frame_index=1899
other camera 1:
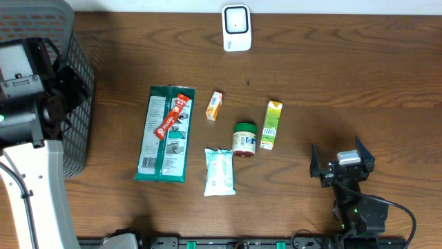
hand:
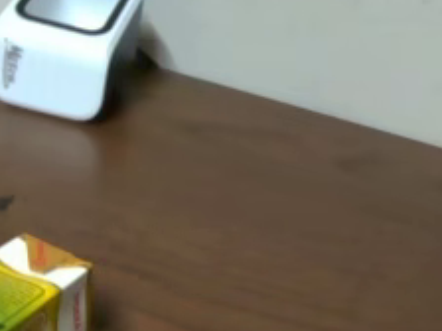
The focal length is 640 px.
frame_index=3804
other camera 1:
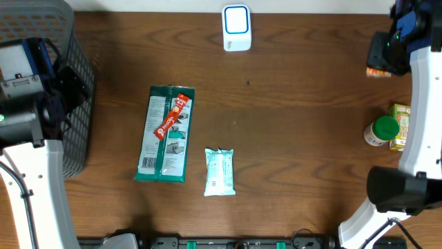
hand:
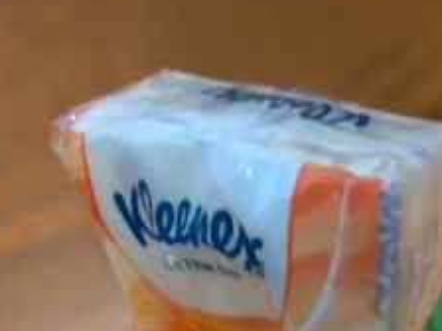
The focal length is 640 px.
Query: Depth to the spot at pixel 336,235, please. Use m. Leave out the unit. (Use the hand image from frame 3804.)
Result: 0.064
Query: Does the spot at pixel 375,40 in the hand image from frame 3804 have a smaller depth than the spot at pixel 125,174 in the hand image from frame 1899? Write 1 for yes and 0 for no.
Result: 1
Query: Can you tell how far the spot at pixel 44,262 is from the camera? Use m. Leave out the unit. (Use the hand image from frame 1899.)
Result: 0.284
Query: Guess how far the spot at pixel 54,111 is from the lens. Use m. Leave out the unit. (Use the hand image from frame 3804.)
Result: 0.387
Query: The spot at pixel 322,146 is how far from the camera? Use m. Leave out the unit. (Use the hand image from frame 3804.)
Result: 0.069
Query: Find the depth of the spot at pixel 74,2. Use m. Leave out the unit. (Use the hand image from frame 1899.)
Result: 0.534
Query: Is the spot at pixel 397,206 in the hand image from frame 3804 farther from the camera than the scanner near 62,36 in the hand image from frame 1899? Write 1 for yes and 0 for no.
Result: 0
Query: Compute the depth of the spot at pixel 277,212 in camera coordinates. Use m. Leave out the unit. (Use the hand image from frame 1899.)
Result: 0.451
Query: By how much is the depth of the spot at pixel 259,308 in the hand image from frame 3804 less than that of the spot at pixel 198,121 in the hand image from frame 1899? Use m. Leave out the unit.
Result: 0.475
